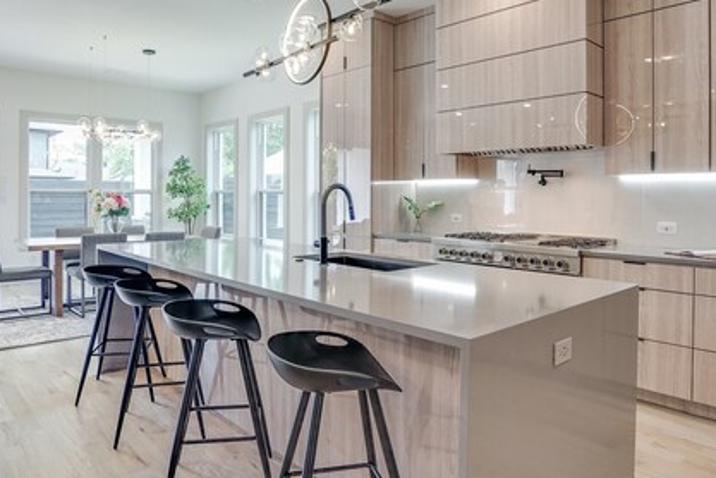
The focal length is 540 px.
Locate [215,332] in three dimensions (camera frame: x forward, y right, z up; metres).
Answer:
(2.07, -0.55, -0.35)

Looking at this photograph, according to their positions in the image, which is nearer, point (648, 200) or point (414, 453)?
point (414, 453)

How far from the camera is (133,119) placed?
797 centimetres

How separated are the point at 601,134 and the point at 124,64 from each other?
18.9ft

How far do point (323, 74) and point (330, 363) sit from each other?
165 inches

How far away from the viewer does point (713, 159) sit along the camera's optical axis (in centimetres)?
327

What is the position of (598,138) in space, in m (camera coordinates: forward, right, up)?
(3.66, 1.62, 0.69)

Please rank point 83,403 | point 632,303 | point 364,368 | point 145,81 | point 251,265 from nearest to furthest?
point 364,368
point 632,303
point 251,265
point 83,403
point 145,81

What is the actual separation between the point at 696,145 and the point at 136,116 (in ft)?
24.0

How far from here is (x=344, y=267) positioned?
8.59 feet

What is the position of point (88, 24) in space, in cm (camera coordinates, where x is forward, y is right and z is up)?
(509, -268, 213)

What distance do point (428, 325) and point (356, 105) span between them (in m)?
3.81

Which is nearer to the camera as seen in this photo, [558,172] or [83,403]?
[83,403]

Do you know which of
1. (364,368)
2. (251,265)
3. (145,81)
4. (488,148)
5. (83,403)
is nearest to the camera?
(364,368)

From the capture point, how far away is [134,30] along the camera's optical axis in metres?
5.28

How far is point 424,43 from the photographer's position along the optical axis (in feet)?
15.7

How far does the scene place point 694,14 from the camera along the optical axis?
10.7 ft

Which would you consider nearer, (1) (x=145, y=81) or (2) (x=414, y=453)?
(2) (x=414, y=453)

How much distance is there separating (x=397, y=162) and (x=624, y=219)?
6.64 feet

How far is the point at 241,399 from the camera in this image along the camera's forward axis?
2824mm

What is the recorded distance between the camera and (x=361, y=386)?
161 centimetres

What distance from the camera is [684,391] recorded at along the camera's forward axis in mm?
3194

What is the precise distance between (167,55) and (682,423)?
613 centimetres
